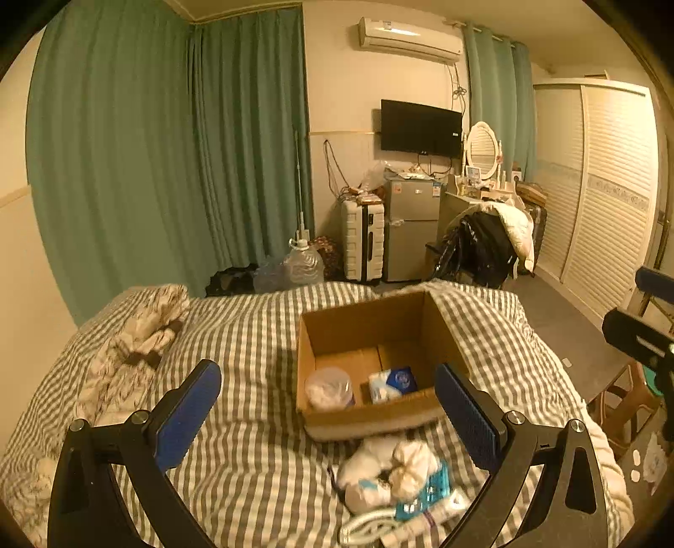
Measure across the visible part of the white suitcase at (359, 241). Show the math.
True span ≈ 29.4 cm
Edges: (342, 241), (383, 241)
Span in the image = 383 - 342 = 41 px
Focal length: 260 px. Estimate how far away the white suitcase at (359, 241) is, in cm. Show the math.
Depth = focal length × true span / span in the image = 260 × 29.4 / 41 = 186.4 cm
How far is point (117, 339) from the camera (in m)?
0.406
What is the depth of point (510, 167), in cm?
182.9
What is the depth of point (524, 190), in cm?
177.6
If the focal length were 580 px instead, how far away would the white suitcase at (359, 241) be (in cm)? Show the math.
Depth = focal length × true span / span in the image = 580 × 29.4 / 41 = 415.9 cm
